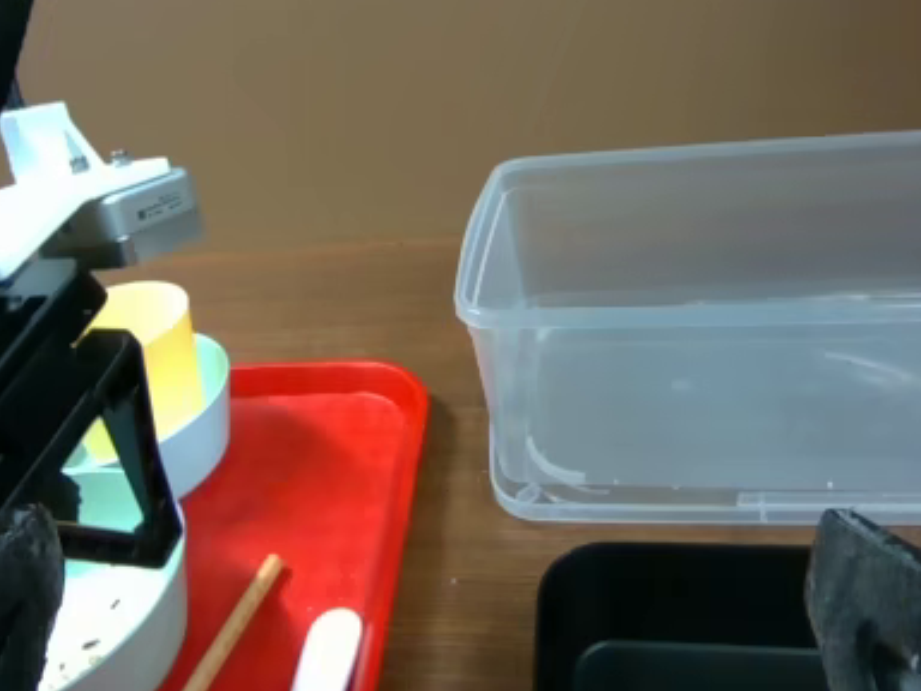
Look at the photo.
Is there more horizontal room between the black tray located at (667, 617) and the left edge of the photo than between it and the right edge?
yes

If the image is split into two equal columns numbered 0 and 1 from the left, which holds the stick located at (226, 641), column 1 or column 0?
column 0

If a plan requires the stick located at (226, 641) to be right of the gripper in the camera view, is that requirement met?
no

